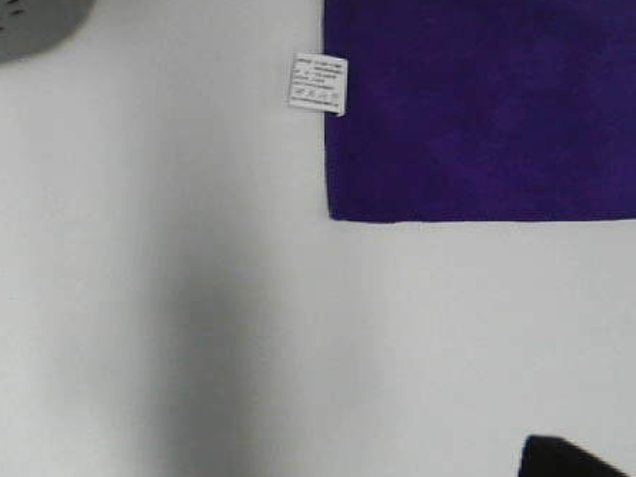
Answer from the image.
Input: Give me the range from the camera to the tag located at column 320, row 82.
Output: About 13.8 in
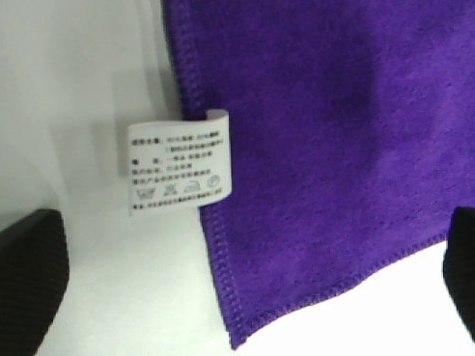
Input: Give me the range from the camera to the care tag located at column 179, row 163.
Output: About 4.7 in
